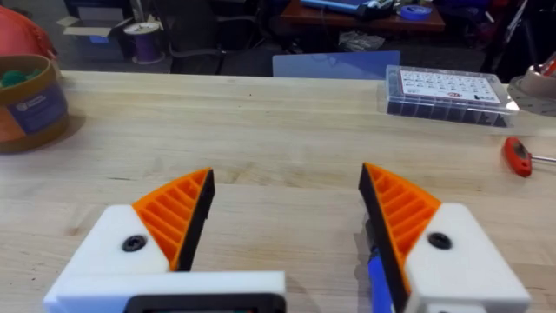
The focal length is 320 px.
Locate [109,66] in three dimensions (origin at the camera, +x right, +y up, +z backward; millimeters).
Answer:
(-1527, 757, -2803)

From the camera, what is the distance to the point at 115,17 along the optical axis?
9.711 ft

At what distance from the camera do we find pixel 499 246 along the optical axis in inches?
13.14

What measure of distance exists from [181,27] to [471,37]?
109.40 inches

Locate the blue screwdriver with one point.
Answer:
(377, 280)

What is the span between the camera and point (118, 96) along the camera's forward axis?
1.929 feet

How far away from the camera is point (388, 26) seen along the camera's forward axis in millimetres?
1300

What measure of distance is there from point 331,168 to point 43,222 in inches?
13.79

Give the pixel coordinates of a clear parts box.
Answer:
(443, 87)

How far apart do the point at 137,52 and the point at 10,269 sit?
9.710 feet

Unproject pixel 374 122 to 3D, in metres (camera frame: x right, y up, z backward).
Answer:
(0.152, 0.049, -0.518)

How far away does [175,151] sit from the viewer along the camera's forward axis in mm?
459

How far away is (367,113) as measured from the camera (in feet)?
1.771

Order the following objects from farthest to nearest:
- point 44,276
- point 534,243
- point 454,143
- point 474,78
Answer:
1. point 474,78
2. point 454,143
3. point 534,243
4. point 44,276

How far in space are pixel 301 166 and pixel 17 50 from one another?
0.522 meters

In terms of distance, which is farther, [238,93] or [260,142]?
[238,93]

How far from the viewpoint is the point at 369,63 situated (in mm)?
1509

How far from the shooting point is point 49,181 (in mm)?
411

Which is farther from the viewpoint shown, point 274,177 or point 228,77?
point 228,77
